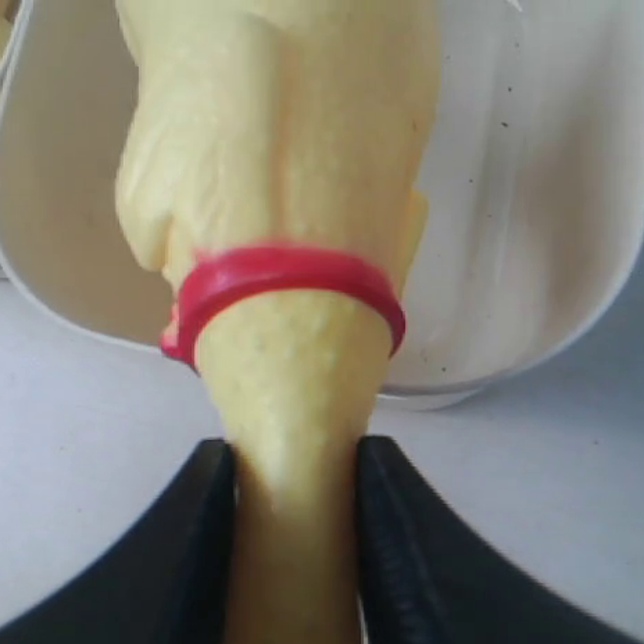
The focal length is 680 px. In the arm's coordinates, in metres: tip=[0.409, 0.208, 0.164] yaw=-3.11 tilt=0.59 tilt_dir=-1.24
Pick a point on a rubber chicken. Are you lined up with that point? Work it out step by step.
Rubber chicken: pixel (286, 111)
Where the gripper would land: (291, 485)
Error right in the image ≈ 0.001 m
Error up in the image ≈ 0.060 m
Image right, in the arm's axes = (cos(yaw), sin(yaw)) = (cos(-3.11), sin(-3.11)) = (-1.000, -0.032)
Image up, in the arm's axes = (-sin(yaw), cos(yaw)) = (0.032, -1.000)
Move = error right × image right + error up × image up = 0.001 × (-1.000, -0.032) + 0.060 × (0.032, -1.000) = (0.001, -0.060) m
New position = tip + move = (0.409, 0.208) + (0.001, -0.060) = (0.410, 0.148) m
Length of the move = √(0.001² + (-0.060)²) = 0.060 m
Lined up (within 0.02 m)? 0.060 ≥ 0.02, so no
